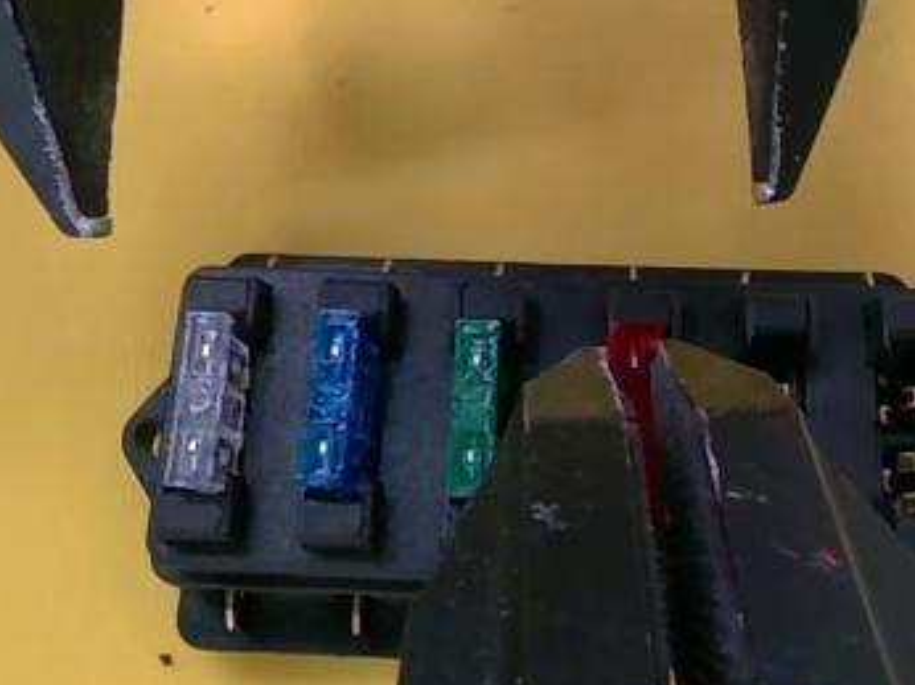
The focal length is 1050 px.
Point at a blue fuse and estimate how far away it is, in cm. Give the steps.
Position in the image: (337, 450)
Edges: (332, 494), (355, 313)
Apparent size = √((355 − 332)² + (494 − 313)²) = 182 px
Real size ≈ 2.0 cm
Depth = focal length × real size ÷ apparent size = 1050 × 2.0 ÷ 182 = 11.5 cm
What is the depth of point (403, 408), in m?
0.12
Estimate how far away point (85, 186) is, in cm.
11.2
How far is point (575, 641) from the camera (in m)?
0.06
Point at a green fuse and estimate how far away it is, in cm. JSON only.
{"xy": [477, 345], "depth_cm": 11.4}
